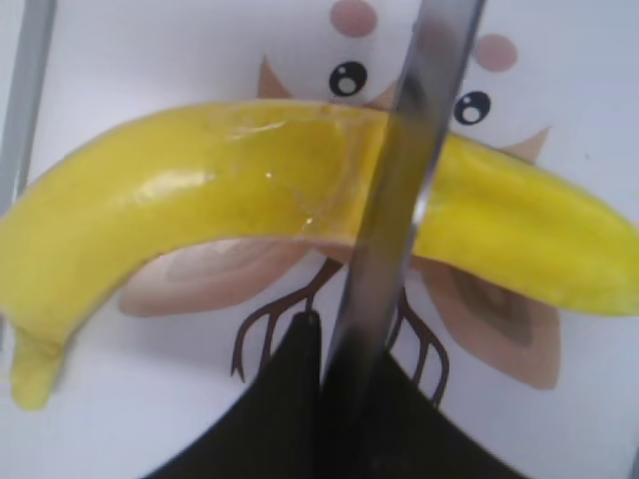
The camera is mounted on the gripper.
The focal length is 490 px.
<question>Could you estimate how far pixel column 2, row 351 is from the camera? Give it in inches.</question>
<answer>I'd say 6 inches.</answer>
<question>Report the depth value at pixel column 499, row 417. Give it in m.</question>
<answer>That's 0.16 meters.</answer>
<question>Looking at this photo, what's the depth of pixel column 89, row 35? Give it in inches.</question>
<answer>The camera is 5 inches from pixel column 89, row 35.</answer>
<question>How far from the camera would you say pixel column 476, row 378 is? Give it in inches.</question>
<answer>Maybe 6 inches.</answer>
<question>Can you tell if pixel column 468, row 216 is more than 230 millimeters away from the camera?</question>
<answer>No</answer>
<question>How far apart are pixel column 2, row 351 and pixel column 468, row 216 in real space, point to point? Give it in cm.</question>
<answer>Estimated: 14 centimeters.</answer>
